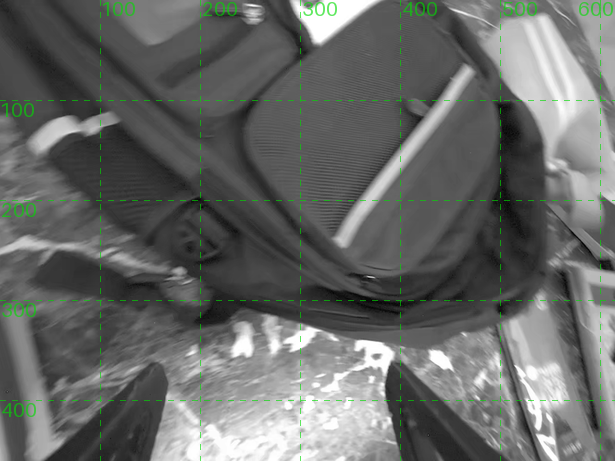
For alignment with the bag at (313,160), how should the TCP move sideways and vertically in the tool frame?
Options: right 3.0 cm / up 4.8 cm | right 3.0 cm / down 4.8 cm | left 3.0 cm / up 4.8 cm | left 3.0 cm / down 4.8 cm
right 3.0 cm / up 4.8 cm
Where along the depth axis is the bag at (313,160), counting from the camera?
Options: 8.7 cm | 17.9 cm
17.9 cm
